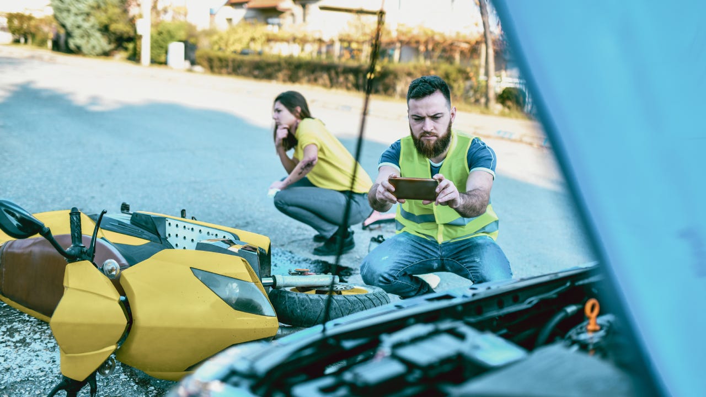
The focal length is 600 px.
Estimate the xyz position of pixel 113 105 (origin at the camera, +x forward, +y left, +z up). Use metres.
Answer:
(11.67, 4.69, 1.82)

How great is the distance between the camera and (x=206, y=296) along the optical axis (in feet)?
7.16

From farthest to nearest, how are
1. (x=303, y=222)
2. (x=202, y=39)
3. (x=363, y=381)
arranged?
(x=202, y=39), (x=303, y=222), (x=363, y=381)

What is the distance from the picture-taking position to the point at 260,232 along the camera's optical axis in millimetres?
4961

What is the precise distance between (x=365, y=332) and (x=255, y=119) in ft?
32.8

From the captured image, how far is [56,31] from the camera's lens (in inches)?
1121

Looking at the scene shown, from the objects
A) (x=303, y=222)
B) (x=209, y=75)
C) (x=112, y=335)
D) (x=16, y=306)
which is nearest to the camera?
(x=112, y=335)

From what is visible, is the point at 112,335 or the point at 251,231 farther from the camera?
the point at 251,231

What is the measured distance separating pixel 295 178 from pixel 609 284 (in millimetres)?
3665

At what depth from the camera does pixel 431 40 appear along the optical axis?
14.6ft

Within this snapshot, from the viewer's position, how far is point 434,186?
2.65 metres

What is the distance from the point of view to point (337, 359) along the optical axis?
1.55 metres

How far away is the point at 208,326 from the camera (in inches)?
84.7

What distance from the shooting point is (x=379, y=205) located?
10.0 ft

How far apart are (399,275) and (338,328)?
1.69 m

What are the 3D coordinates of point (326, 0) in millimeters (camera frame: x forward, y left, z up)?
(15281, 671, 5061)

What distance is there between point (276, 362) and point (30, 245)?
1.80m

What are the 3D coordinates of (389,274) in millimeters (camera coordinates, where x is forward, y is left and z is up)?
(3191, -196, -408)

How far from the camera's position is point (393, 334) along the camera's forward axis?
1414mm

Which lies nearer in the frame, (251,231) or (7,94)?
(251,231)

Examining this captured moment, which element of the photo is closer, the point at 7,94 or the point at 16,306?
the point at 16,306

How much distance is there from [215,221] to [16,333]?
2.27 meters

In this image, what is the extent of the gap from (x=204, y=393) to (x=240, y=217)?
4.18m
